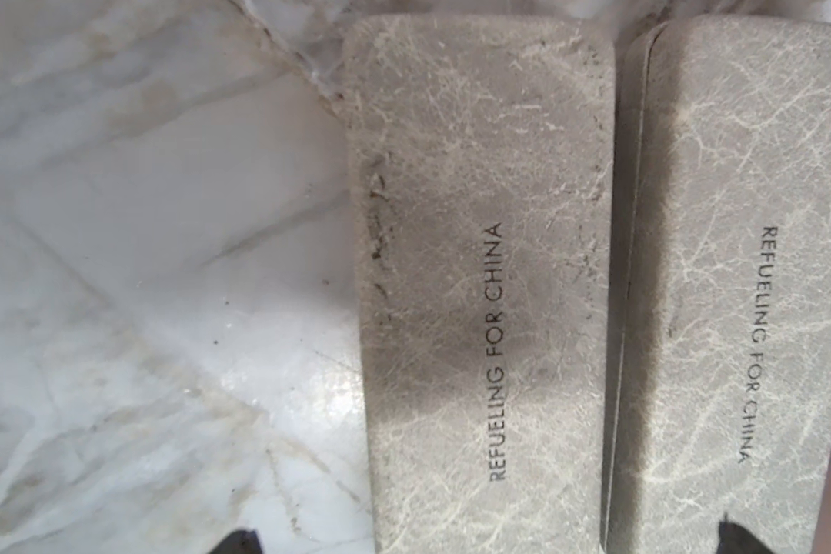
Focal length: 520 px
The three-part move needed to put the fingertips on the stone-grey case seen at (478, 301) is zero centimetres left, two centimetres up and five centimetres forward.
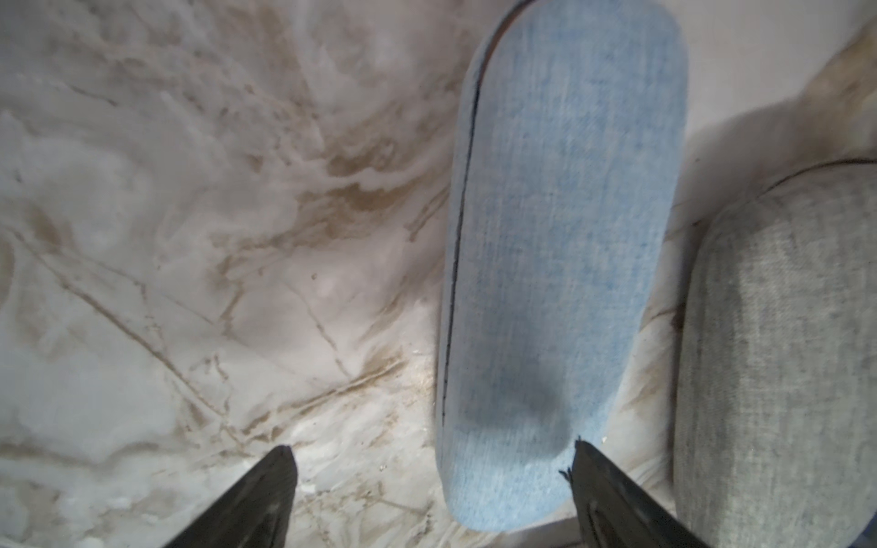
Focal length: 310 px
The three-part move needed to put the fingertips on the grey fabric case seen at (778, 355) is ten centimetres right, three centimetres up and one centimetre forward.
